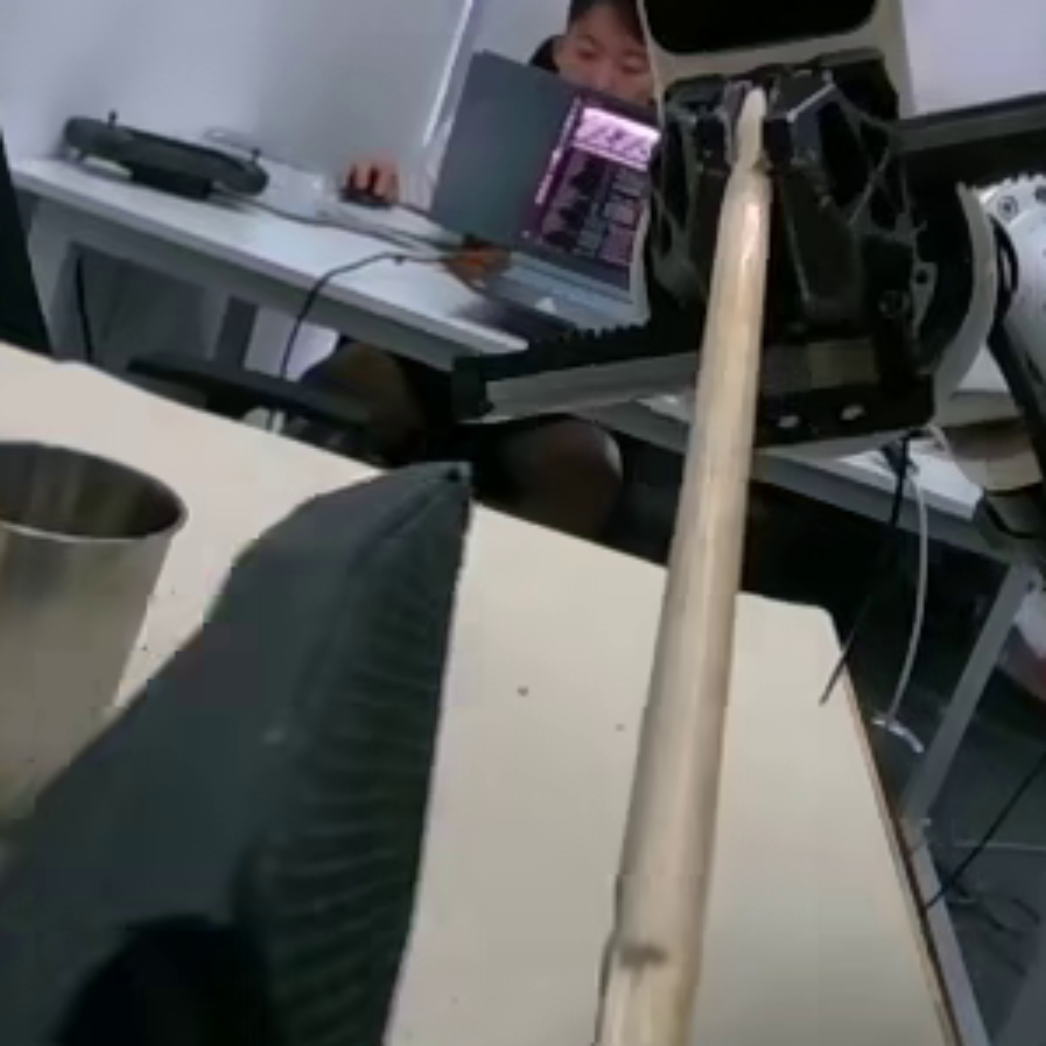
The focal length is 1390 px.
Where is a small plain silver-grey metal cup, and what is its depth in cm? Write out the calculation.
Position in the image: (12, 634)
Edges: (9, 826), (57, 447)
Size in pixels = sqrt((57 - 9)^2 + (826 - 447)^2) = 382 px
Physical size ≈ 9.8 cm
Depth = focal length * physical size / size in pixels = 1390 * 9.8 / 382 = 35.7 cm
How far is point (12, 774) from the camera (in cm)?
34.8
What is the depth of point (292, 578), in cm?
8.1
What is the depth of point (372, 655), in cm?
7.8
